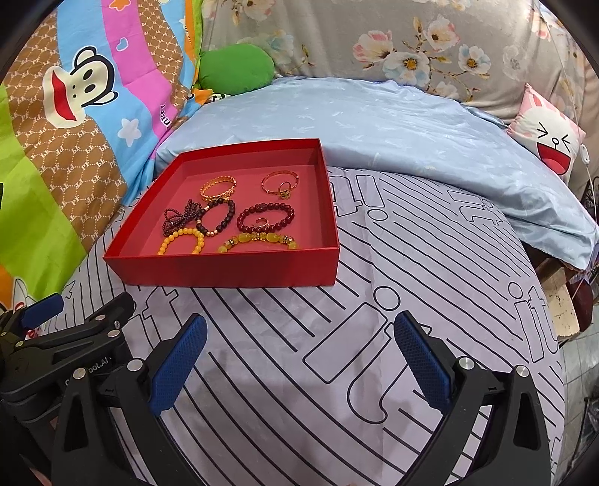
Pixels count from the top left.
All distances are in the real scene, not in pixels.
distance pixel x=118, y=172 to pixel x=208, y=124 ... 9.7 in
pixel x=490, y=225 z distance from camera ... 10.3 in
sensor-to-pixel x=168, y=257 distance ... 6.9 in
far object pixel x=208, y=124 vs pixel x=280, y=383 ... pixel x=208, y=124
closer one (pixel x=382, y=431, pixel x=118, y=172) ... pixel x=382, y=431
